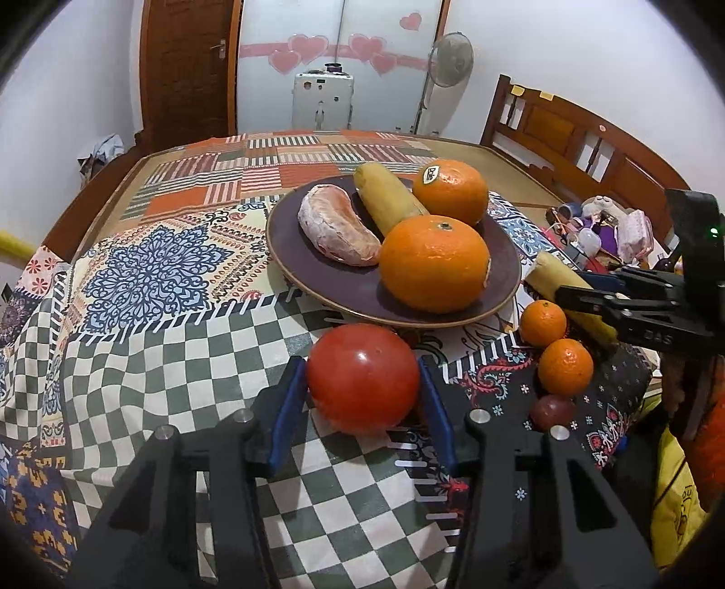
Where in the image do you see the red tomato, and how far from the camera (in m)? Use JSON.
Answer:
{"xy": [362, 378], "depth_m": 0.095}

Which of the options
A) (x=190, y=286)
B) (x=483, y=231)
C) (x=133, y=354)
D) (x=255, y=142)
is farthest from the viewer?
(x=255, y=142)

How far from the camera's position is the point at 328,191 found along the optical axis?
21.4 cm

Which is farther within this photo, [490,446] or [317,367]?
[317,367]

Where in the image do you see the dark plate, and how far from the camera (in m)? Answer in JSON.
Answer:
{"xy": [289, 254], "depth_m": 0.169}

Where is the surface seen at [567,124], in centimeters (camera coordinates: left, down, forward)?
(-100.7, -82.3, 90.0)

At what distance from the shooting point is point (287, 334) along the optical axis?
0.500 ft

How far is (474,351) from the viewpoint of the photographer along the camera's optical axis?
0.158m

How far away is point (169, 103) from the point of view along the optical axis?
1.563 meters

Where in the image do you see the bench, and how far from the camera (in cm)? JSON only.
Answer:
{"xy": [158, 344], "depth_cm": 13.1}

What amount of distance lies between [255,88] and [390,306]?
2.059 m

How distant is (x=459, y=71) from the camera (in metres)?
1.303

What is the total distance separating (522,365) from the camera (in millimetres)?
152

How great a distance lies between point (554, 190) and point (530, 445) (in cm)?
150.4

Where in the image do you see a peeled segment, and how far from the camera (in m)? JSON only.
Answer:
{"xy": [337, 231], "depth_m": 0.175}

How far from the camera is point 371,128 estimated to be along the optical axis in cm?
194.4

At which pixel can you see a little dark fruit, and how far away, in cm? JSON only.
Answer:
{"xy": [553, 410], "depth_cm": 11.5}

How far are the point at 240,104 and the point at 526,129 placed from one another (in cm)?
184.0

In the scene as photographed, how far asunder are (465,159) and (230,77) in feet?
5.191

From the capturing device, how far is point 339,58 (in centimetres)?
145.3

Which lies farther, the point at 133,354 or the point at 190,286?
the point at 190,286

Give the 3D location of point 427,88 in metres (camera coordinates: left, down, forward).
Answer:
(-0.449, -1.416, 1.521)
